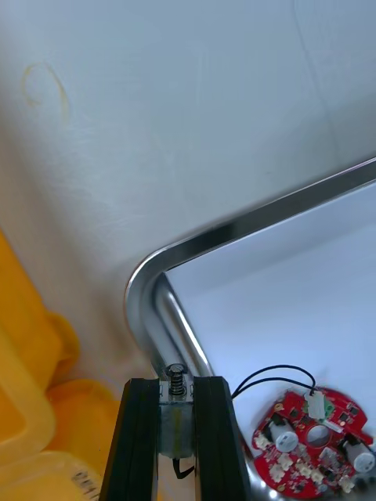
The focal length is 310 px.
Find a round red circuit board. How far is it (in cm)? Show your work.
Location: (309, 468)
Edge pixels: (282, 492), (338, 392)
Apparent size = √((338 - 282)² + (492 - 392)²) = 115 px
Real size ≈ 9.0 cm
Distance from the camera = focal length · real size / apparent size = 310 · 9.0 / 115 = 24.3 cm
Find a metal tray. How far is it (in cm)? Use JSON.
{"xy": [156, 317], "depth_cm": 18.8}
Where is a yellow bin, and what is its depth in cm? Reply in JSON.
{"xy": [47, 347], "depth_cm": 18.3}
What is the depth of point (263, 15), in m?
0.164
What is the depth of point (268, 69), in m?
0.171
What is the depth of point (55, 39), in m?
0.166
